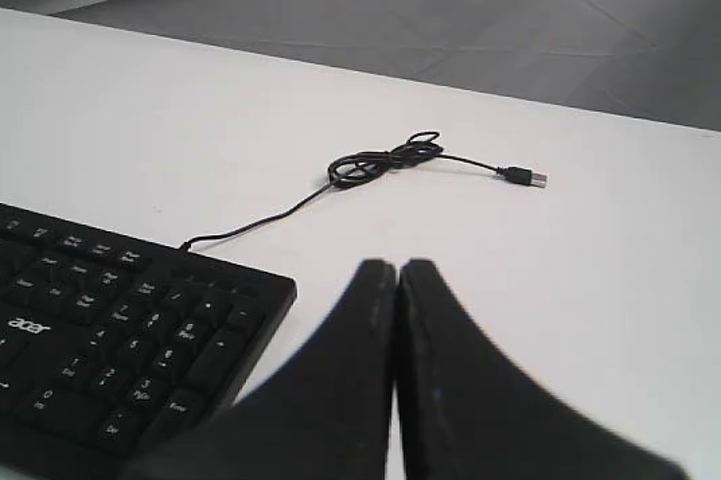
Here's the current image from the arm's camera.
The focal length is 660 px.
[request] what's the side-to-side gap from the fingers to the keyboard at column 88, row 338
In meters, please.
[reply] left by 0.148 metres
[request] Does the TCP fall short of the keyboard at column 88, row 338 after 0.077 metres along its heading? (yes/no)
[reply] yes
